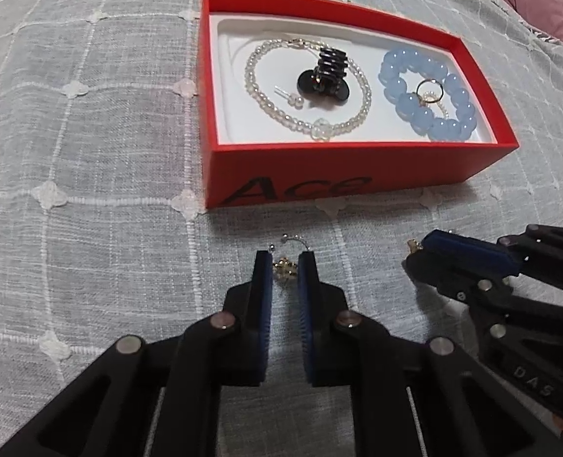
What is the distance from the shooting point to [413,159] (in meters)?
0.125

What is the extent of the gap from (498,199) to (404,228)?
0.350 feet

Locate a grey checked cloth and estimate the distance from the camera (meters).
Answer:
[49, 121], 0.124 meters

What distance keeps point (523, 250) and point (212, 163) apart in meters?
0.162

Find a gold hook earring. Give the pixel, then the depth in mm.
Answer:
(284, 267), 142 mm

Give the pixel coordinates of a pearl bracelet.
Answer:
(265, 103)

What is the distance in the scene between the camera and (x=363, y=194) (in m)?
0.165

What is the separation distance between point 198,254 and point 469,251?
5.37 inches

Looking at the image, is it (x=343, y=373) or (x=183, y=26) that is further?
(x=183, y=26)

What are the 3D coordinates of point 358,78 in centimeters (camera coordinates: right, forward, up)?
(4.1, 14.1, 7.7)

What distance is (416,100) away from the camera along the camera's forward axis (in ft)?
0.470

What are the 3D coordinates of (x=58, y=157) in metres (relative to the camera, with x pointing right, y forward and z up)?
(-0.114, 0.122, 0.032)

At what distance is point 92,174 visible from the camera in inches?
4.99

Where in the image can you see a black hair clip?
(329, 76)

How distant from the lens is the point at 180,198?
138 millimetres

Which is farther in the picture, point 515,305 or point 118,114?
point 118,114

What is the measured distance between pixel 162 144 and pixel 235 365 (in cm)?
11.4

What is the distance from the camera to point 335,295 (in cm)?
9.6

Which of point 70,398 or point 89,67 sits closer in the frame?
point 70,398

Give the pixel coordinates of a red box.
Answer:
[346,170]

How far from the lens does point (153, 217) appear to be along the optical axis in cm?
13.1

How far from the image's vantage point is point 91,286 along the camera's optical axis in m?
0.114
